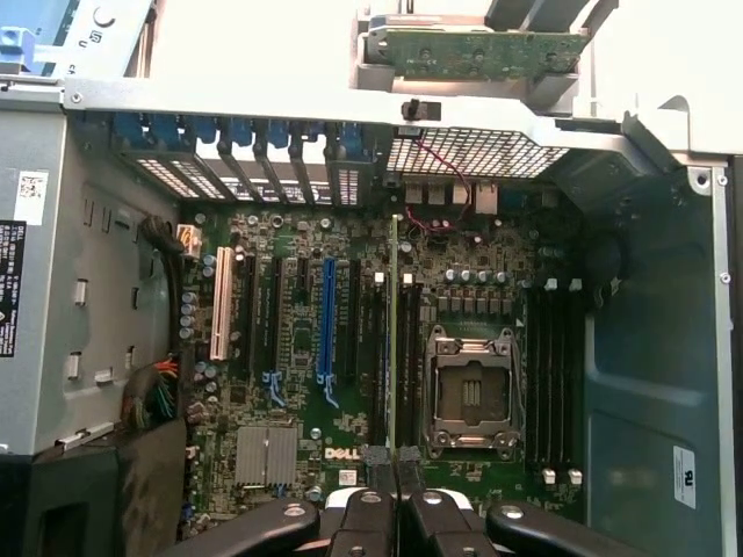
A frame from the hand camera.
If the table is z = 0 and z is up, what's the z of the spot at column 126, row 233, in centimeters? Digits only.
7.9
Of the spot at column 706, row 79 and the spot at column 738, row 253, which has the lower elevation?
spot at column 706, row 79
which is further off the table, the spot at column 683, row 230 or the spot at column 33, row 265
spot at column 33, row 265
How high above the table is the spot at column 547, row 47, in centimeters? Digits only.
6.8
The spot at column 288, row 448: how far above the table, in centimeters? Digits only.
0.0
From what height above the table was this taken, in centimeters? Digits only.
36.4
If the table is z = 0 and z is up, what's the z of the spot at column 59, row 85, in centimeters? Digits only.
15.3
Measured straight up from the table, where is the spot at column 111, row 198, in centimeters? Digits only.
10.3
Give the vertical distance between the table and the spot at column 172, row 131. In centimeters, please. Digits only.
12.2
